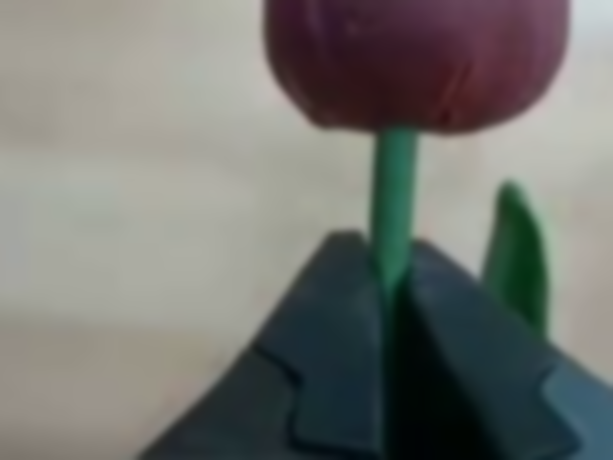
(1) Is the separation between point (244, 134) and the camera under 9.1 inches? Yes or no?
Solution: no
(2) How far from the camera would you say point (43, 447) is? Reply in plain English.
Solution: The estimated depth of point (43, 447) from the camera is 10.3 inches.
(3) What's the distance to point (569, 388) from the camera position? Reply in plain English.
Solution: From the look of it, point (569, 388) is 2.8 inches from the camera.
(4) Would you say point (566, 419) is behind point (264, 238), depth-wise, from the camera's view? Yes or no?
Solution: no
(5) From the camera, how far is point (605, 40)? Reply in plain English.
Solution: The camera is separated from point (605, 40) by 12.2 inches.
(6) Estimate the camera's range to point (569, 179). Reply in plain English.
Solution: In this image, the depth of point (569, 179) is roughly 11.6 inches.
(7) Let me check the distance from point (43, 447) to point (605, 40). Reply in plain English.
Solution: Between point (43, 447) and point (605, 40), the distance is 8.7 inches.
